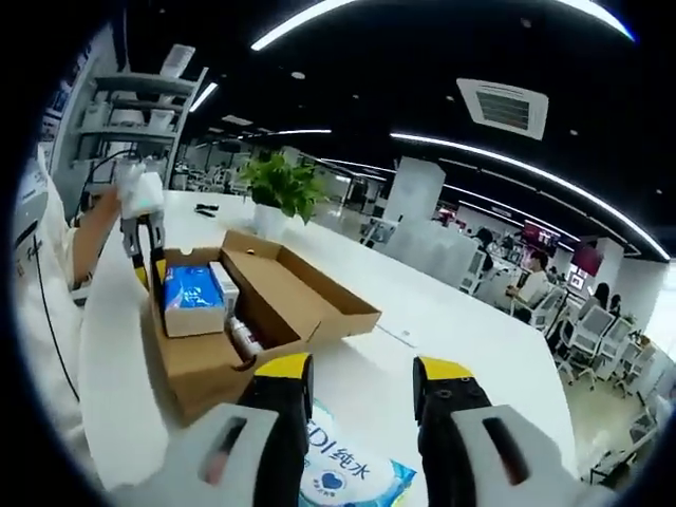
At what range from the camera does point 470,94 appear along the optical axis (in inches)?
63.53

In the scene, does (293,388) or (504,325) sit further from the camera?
(504,325)

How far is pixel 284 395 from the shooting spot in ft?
0.233

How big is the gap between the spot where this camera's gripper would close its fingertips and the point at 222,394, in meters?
0.162

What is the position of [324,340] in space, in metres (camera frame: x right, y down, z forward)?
(-0.037, 0.099, 0.252)

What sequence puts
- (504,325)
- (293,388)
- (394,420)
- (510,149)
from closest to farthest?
(293,388) < (394,420) < (504,325) < (510,149)

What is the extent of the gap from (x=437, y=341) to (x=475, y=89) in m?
2.337

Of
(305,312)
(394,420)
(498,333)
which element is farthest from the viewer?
(498,333)

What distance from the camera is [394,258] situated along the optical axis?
1.180 metres

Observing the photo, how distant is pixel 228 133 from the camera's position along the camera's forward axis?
4312mm

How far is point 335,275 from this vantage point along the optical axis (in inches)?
27.19

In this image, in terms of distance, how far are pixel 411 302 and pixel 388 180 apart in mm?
4986

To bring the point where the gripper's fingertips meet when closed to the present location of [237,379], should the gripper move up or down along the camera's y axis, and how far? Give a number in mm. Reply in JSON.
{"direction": "down", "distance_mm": 61}

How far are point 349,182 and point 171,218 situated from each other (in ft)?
15.527

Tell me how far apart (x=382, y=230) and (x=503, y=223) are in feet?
8.862

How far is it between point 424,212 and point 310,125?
335.8 centimetres

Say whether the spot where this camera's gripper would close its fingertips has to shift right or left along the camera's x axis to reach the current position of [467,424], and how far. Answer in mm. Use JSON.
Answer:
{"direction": "right", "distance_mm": 24}

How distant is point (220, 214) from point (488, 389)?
1241 millimetres

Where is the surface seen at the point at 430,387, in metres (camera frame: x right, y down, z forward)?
(0.031, 0.053, 0.076)

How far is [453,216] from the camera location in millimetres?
4647

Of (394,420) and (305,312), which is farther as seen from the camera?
(305,312)

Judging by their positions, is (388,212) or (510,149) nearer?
(510,149)

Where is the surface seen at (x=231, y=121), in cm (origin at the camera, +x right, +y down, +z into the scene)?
(-305.5, -334.7, 411.6)

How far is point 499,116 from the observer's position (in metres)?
1.720

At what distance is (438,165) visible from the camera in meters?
4.749

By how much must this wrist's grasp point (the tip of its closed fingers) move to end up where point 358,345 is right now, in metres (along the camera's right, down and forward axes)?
(-0.006, 0.107, 0.260)

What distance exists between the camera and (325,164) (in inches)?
192.84
